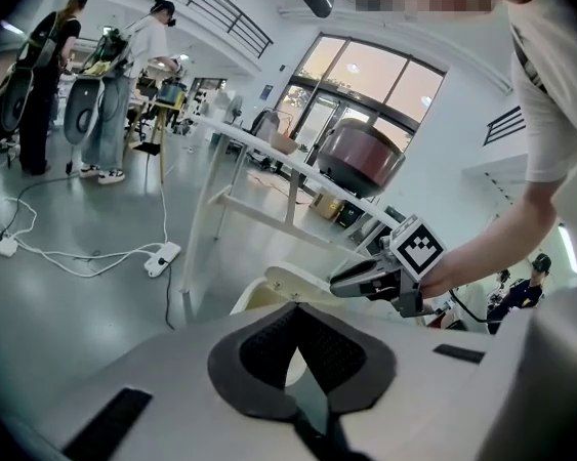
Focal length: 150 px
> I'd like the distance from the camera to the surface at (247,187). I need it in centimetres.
The camera is 233 cm from the surface at (247,187).
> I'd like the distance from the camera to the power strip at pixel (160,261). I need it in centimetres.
The camera is 67 cm from the power strip at pixel (160,261).
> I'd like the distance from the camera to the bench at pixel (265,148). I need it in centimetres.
The camera is 34 cm from the bench at pixel (265,148).
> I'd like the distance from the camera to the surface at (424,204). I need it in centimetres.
The camera is 239 cm from the surface at (424,204).
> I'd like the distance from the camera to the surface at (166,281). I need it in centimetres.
The camera is 65 cm from the surface at (166,281).
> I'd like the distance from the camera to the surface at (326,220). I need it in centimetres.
The camera is 283 cm from the surface at (326,220).
